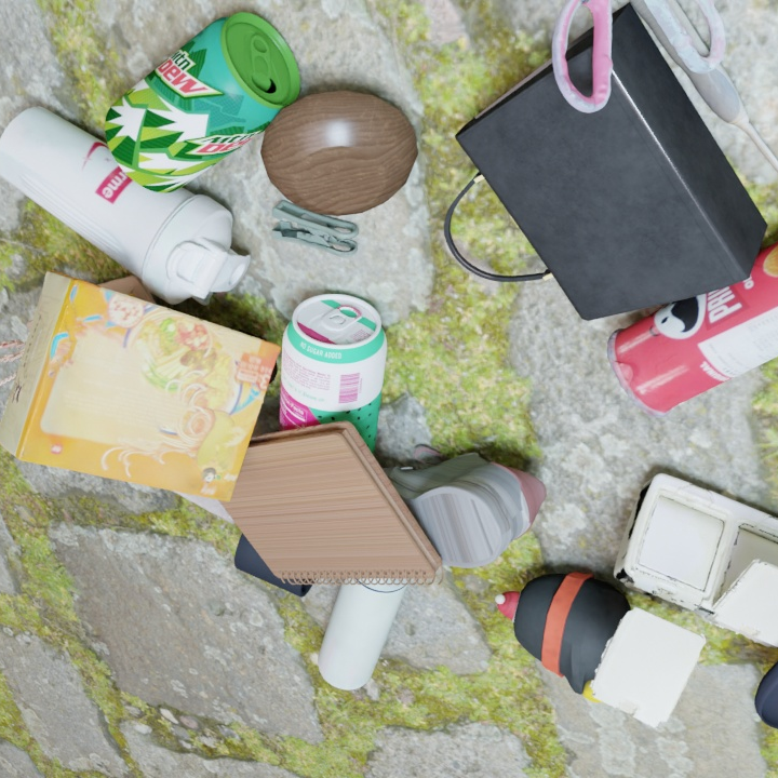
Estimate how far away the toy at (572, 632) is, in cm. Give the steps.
Opposite edges: (503, 594), (607, 646)
Physical span ≈ 10.7 cm
Span in pixels = √((607 - 503)² + (646 - 594)²) = 116 px
Focal length ≈ 990 px
Depth = focal length × physical span / span in pixels = 990 × 10.7 / 116 = 91.3 cm
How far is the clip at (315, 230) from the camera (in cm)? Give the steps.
Opposite edges: (272, 214), (357, 242)
Physical span ≈ 7.4 cm
Span in pixels = √((357 - 272)² + (242 - 214)²) = 89 px
Depth = focal length × physical span / span in pixels = 990 × 7.4 / 89 = 82.3 cm
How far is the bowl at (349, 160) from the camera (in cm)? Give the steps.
Opposite edges: (261, 152), (417, 152)
Physical span ≈ 11.6 cm
Span in pixels = 417 - 261 = 156 px
Depth = focal length × physical span / span in pixels = 990 × 11.6 / 156 = 73.6 cm
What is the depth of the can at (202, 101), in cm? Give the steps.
Opposite edges: (121, 167), (285, 40)
Physical span ≈ 15.7 cm
Span in pixels = √((285 - 121)² + (167 - 40)²) = 207 px
Depth = focal length × physical span / span in pixels = 990 × 15.7 / 207 = 75.1 cm
